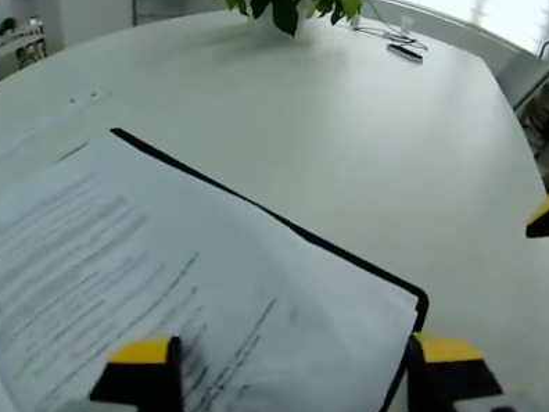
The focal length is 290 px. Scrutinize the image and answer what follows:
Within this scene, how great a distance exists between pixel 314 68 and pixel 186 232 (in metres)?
0.391

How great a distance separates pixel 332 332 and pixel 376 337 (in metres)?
0.021

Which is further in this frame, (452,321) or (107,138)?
(107,138)

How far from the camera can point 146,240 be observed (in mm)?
162

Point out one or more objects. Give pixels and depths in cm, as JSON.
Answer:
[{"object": "printed page", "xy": [122, 275], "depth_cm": 14.3}]

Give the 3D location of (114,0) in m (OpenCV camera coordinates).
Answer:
(-1.487, -1.835, 1.860)

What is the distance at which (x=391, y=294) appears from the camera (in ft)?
0.470

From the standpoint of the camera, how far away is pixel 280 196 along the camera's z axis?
213mm

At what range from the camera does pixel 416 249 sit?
0.601 feet

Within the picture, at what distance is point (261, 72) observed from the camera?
411 mm

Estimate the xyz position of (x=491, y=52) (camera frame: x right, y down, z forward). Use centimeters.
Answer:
(151.4, -110.2, 143.0)

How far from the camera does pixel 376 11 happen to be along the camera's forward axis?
1.719 metres

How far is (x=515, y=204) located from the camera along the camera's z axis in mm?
229

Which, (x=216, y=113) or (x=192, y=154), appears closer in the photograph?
(x=192, y=154)

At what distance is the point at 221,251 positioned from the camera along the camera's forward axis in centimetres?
15.8

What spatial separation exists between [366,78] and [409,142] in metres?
0.210

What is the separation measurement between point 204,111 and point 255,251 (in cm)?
20.7

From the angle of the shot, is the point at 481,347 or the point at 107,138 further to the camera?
the point at 107,138
